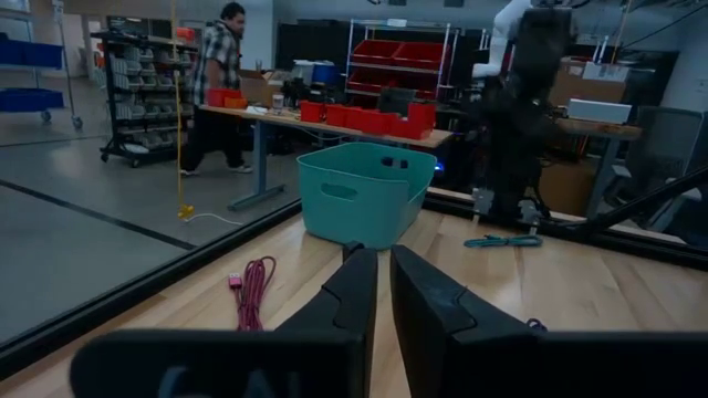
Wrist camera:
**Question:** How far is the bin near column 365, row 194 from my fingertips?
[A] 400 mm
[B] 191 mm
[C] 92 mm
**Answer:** A

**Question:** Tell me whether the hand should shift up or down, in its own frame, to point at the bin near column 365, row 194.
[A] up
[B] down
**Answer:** B

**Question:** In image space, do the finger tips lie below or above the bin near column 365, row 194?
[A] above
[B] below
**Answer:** B

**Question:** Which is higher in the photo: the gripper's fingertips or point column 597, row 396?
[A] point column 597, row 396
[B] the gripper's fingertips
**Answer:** B

